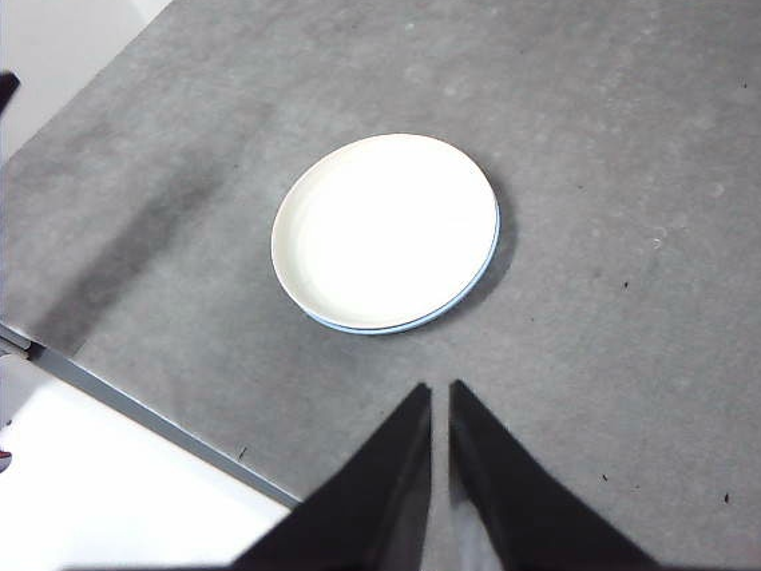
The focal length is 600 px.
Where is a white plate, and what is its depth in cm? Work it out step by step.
Pixel: (387, 229)
Edge pixels: (306, 312), (464, 154)
Apparent size = √((464 - 306)² + (312 - 154)²) = 223 px
Physical size ≈ 20.1 cm
Distance = focal length · physical size / apparent size = 600 · 20.1 / 223 = 54.1 cm
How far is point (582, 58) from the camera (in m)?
0.627
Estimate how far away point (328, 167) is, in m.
0.601
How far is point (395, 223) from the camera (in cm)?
55.3
